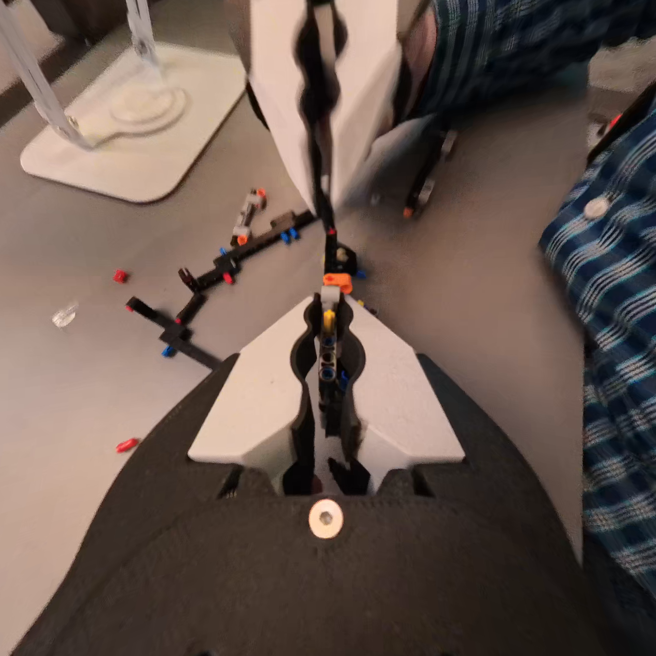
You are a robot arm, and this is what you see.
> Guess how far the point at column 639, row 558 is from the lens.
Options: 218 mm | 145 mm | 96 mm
145 mm
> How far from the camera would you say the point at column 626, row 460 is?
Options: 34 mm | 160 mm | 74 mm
160 mm
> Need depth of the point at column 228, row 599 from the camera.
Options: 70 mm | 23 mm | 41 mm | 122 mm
41 mm
